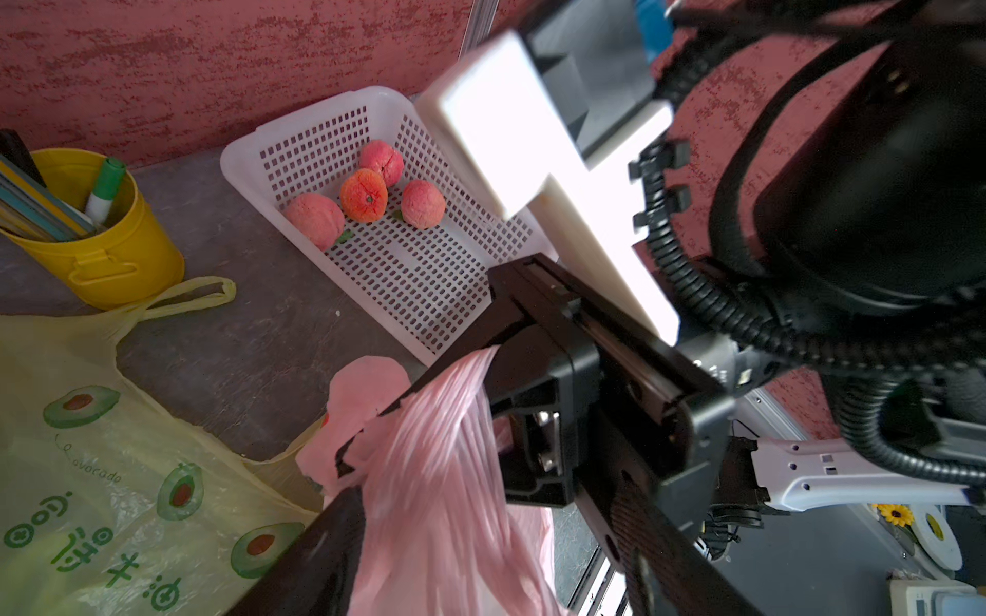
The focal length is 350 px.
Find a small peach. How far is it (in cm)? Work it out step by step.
Location: (364, 189)
Opposite edges: (340, 195), (387, 195)
Size in pixels = 387 - 340 = 47 px
True size ~ 6.0 cm
Depth = focal length * true size / size in pixels = 350 * 6.0 / 47 = 44.7 cm
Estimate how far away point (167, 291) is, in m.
0.363
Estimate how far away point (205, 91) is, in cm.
43.4
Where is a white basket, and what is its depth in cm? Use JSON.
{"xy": [412, 274], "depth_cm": 49.9}
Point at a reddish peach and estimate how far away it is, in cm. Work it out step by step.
Location: (422, 204)
Opposite edges: (402, 194), (443, 215)
Size in pixels = sqrt((443 - 402)**2 + (215 - 194)**2) = 46 px
True size ~ 6.3 cm
Depth = focal length * true size / size in pixels = 350 * 6.3 / 46 = 47.9 cm
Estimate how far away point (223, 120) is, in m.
0.475
